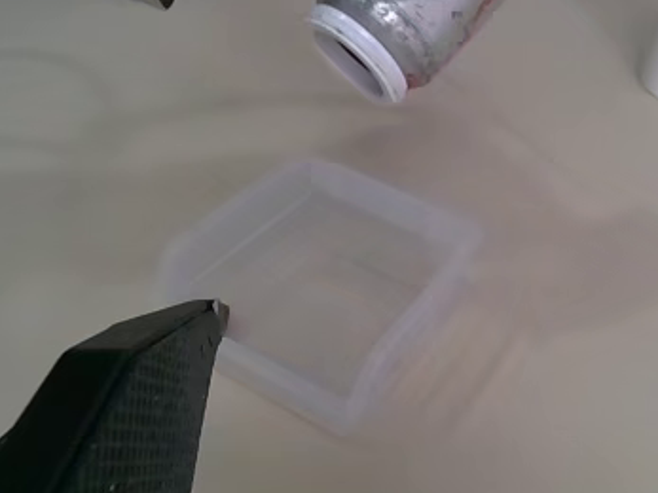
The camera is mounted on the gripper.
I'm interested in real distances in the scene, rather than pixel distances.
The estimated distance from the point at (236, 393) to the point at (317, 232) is 105 mm.
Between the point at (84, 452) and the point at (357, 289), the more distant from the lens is the point at (357, 289).
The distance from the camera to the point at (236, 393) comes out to 307 mm.
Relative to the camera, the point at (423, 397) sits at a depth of 311 mm.
